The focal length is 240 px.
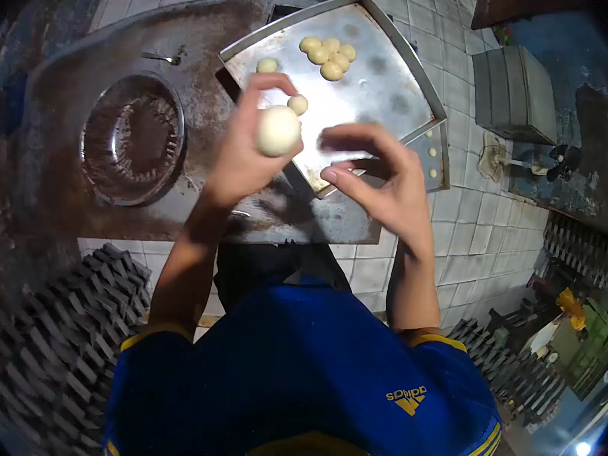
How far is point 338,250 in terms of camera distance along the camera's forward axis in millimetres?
1585

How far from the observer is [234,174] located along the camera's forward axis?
0.752ft

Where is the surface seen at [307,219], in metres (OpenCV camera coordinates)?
(0.009, -0.024, 0.691)

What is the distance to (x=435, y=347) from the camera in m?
0.262

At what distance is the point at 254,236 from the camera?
677mm

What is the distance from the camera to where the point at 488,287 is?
2005mm

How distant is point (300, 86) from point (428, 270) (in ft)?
1.677

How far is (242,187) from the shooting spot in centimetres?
24.3

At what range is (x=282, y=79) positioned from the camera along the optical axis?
187 millimetres

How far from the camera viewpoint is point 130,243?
134.3 cm

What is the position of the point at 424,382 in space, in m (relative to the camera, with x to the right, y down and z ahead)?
(0.135, 0.171, 0.197)

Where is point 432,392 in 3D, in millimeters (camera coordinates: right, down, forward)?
(143, 179, 184)

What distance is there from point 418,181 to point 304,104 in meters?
0.423

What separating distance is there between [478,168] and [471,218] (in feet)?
1.443

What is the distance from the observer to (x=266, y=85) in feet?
0.602

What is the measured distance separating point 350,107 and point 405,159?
1.443ft
